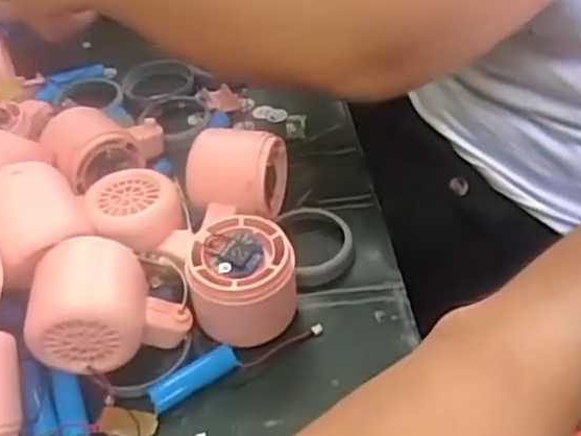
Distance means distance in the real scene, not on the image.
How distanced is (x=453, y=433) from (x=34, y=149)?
0.341 meters

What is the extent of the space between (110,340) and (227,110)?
250mm

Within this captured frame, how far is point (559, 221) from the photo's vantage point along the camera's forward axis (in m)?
0.662

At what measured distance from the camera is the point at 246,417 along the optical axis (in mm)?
373

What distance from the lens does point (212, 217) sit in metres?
0.455

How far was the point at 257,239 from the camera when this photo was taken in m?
0.399

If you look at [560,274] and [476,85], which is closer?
[560,274]

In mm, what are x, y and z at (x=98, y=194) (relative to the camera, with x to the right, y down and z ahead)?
(-116, -14, 436)

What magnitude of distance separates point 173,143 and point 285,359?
215 mm

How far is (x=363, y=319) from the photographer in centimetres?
41.5

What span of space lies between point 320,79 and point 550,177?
268 mm

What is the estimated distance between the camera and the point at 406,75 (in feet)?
1.645

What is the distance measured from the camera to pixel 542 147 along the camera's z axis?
25.35 inches

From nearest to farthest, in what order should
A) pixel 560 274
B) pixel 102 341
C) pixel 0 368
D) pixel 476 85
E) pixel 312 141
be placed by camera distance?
pixel 560 274 → pixel 0 368 → pixel 102 341 → pixel 312 141 → pixel 476 85

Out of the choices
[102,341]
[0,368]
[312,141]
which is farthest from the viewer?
[312,141]

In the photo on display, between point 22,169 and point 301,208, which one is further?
point 301,208

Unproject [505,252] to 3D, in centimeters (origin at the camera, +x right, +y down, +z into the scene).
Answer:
(20.2, 3.3, 69.0)

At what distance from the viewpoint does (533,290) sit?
27.2 cm

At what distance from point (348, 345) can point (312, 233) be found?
0.092 metres

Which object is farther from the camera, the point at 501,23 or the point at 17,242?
the point at 501,23

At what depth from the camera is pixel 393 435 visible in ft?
0.707

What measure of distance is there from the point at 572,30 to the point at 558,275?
1.190 feet

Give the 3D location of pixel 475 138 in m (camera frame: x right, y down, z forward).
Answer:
(0.168, -0.073, 0.668)
